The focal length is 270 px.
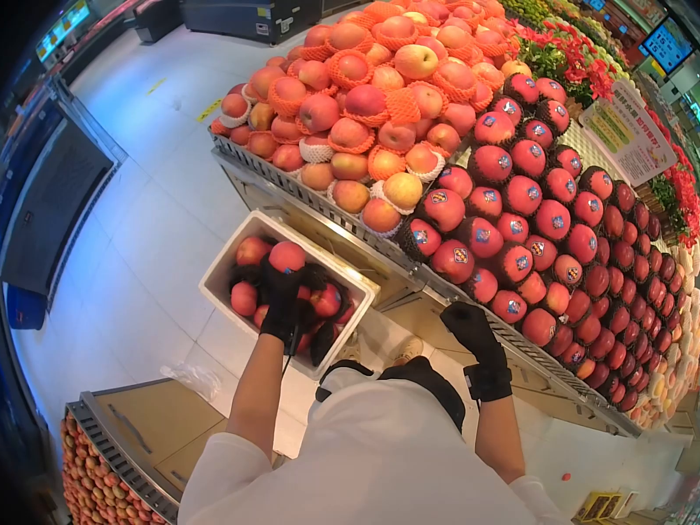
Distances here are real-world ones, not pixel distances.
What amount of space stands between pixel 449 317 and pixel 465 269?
0.462 feet

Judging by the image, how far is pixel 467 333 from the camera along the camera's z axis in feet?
1.504

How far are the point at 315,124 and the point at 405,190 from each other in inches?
9.72

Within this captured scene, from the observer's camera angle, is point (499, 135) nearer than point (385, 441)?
No

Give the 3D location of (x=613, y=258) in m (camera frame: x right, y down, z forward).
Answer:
(0.757, -0.023, 0.504)

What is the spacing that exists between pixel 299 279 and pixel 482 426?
504 mm

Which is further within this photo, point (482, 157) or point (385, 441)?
point (482, 157)

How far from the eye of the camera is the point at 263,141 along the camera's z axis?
0.637 meters

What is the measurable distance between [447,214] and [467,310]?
0.213 m

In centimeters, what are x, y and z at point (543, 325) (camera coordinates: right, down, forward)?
(47.2, 15.2, 52.6)

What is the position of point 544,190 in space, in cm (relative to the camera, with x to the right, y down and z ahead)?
(48.0, -18.9, 53.3)

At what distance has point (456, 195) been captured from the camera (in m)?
0.565

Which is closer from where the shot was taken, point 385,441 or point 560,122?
point 385,441

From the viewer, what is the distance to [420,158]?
0.550 meters

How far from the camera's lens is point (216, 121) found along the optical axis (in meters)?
0.639

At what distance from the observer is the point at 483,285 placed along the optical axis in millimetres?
577

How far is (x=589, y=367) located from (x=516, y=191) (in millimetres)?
568

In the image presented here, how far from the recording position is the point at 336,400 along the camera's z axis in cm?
45.6

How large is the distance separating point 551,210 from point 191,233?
6.873ft

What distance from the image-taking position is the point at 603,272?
0.482 m

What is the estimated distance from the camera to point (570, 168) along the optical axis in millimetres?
508
